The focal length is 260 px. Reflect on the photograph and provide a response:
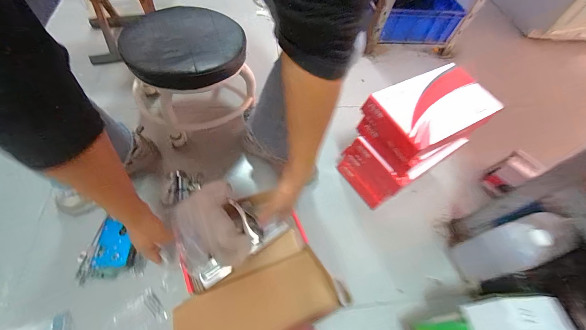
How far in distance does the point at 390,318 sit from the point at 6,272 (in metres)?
0.827

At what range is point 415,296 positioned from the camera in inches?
23.39

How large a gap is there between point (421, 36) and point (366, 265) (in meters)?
1.003

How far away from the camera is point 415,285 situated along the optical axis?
610 mm

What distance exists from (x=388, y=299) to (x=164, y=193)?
0.580 m

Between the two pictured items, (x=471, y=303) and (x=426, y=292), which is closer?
(x=471, y=303)

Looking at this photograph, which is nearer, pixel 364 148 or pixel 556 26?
pixel 364 148

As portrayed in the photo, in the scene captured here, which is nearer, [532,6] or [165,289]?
[165,289]

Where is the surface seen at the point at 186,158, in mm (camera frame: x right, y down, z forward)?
(-288, -18, 711)

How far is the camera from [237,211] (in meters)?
0.567

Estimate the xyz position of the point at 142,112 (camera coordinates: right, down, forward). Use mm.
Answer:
(-402, -140, 701)

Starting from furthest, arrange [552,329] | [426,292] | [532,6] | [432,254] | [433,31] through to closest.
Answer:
[532,6] > [433,31] > [432,254] > [426,292] > [552,329]

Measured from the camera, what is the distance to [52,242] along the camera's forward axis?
58.6cm

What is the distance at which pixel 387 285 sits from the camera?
61.2cm

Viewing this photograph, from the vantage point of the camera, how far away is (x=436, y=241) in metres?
0.680

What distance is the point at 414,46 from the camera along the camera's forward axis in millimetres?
1143

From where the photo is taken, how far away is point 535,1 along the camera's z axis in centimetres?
134.5

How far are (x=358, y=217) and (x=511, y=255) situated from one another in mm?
319

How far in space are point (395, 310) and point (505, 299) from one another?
0.709ft

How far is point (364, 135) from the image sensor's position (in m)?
0.608

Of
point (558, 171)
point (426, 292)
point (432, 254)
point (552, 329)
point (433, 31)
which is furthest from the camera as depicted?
point (433, 31)

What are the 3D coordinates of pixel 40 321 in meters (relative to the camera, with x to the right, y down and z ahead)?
(-0.472, 0.294, 0.493)

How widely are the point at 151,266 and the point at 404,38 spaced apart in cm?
124.5
